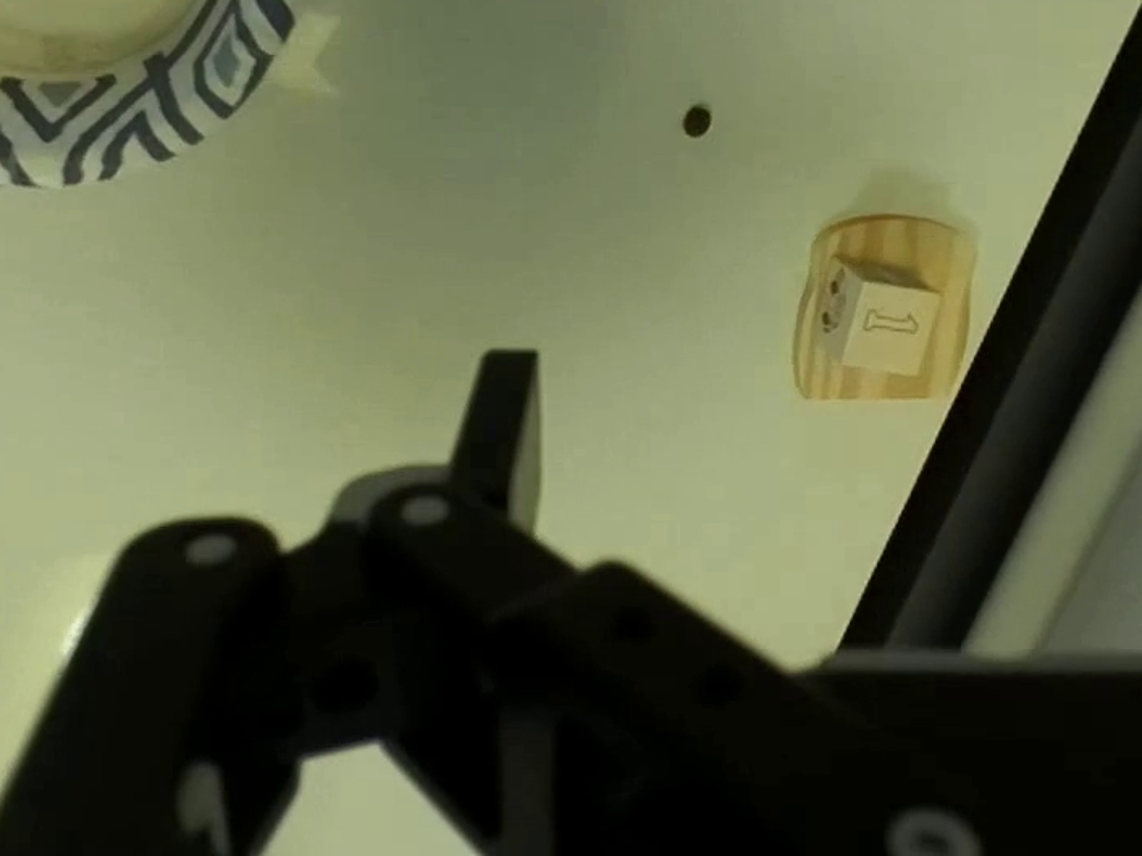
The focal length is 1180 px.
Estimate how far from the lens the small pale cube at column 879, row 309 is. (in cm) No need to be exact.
approximately 40 cm
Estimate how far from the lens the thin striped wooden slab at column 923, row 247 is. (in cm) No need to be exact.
approximately 43 cm
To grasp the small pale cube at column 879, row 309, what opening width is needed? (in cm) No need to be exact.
approximately 4 cm
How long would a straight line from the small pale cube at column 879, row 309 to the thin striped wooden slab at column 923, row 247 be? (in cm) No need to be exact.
approximately 4 cm
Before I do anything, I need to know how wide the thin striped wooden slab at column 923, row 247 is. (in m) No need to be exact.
approximately 0.06 m
